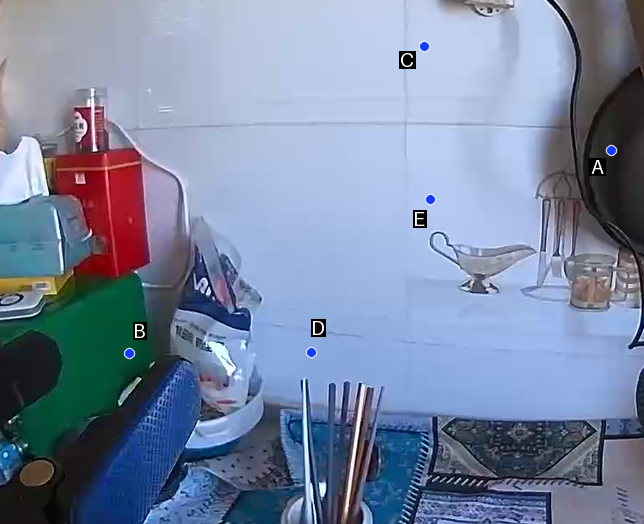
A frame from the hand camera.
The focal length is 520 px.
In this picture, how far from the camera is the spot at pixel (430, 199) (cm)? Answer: 63.6 centimeters
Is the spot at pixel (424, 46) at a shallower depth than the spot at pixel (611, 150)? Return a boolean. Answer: false
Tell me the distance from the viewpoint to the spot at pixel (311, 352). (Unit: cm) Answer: 76.7 centimeters
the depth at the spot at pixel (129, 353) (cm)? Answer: 76.4 centimeters
